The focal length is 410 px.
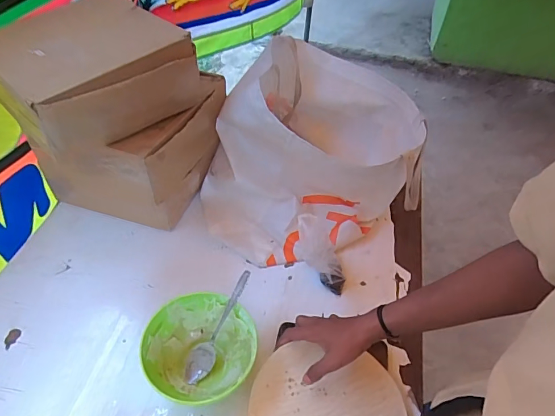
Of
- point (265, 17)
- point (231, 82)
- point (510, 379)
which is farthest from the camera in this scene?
point (231, 82)

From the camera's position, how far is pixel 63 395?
1.839ft

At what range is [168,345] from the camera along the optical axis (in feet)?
1.919

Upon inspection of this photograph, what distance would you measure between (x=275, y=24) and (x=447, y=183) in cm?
106.9

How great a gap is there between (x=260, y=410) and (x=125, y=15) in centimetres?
62.6

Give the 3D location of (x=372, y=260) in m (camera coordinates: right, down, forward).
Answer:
(0.169, 0.093, 0.730)

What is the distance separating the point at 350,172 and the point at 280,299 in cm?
23.7

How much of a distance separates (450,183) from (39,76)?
1.794 m

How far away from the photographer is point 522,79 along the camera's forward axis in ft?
7.748

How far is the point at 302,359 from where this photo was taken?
0.575m

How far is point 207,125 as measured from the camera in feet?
2.322

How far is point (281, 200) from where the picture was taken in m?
0.744

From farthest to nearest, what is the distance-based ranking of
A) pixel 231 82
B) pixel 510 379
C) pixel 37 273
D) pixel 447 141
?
pixel 231 82
pixel 447 141
pixel 37 273
pixel 510 379

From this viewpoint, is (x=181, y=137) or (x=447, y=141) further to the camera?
(x=447, y=141)

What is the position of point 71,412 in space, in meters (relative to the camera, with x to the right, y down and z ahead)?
(-0.275, 0.275, 0.548)

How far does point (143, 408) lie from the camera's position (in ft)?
1.804

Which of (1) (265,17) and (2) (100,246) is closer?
(2) (100,246)

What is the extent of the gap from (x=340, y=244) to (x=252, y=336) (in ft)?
0.825

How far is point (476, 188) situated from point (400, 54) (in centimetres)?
115.8

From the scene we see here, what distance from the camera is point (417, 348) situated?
2.031 ft

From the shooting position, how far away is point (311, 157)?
2.044ft

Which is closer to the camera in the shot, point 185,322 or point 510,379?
point 510,379

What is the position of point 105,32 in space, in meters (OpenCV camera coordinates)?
(-0.260, -0.266, 0.617)
